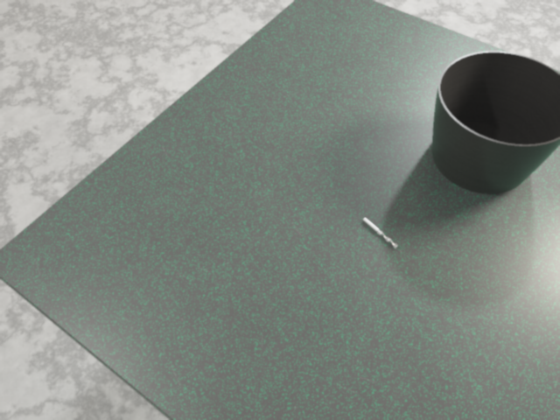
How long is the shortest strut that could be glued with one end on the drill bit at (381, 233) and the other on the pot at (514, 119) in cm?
Approx. 17.4 centimetres.
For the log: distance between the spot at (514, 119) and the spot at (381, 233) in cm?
Approx. 36.8 centimetres.
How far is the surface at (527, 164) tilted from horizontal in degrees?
Approx. 82°.
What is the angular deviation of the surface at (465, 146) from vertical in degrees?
Approx. 7°.
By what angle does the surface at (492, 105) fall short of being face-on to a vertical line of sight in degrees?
Approx. 80°.
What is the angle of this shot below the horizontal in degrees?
Approx. 55°.
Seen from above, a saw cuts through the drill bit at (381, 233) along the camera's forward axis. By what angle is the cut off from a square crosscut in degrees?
Approx. 49°.
